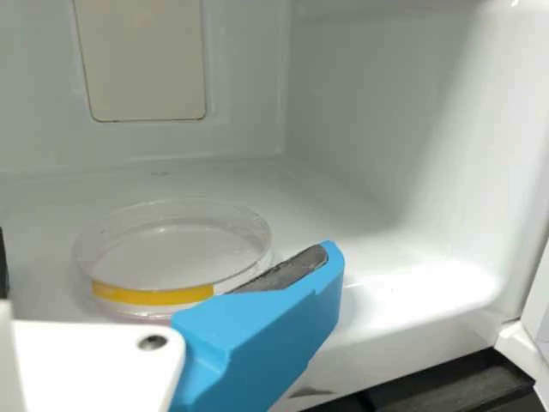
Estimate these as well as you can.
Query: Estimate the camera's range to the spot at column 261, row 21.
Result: Approximately 35.4 cm.
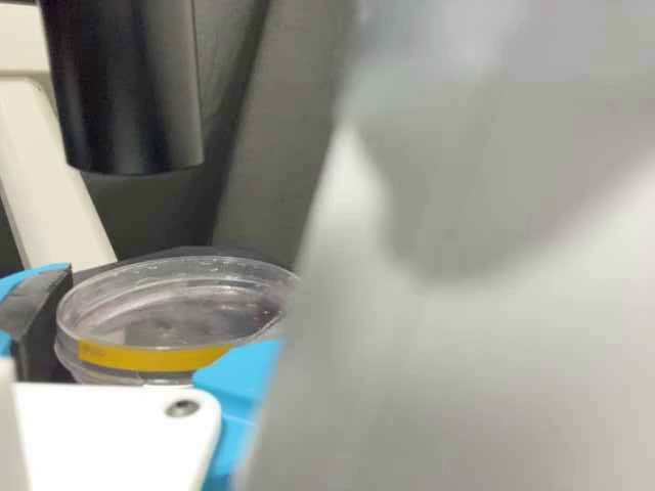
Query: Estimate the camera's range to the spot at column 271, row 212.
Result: Approximately 78.5 cm.
